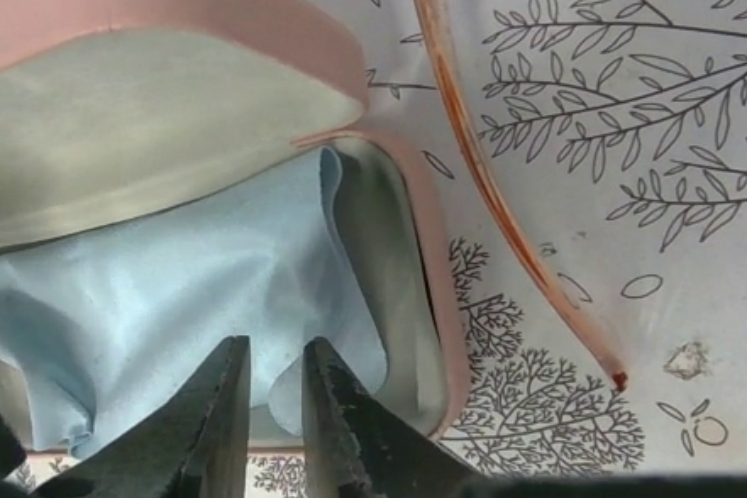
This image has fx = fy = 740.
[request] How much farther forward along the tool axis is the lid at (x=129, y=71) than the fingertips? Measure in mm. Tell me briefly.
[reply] Something like 20 millimetres.
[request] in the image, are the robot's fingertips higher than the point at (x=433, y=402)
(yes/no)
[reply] Yes.
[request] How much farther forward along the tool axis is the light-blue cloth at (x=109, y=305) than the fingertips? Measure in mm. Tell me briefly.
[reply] Close to 34 millimetres.
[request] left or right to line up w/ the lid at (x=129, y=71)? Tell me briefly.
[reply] Left, no doubt.
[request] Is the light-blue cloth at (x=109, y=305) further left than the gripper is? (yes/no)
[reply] yes
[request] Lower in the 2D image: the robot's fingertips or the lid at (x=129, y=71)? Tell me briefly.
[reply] The robot's fingertips are lower in the 2D image.
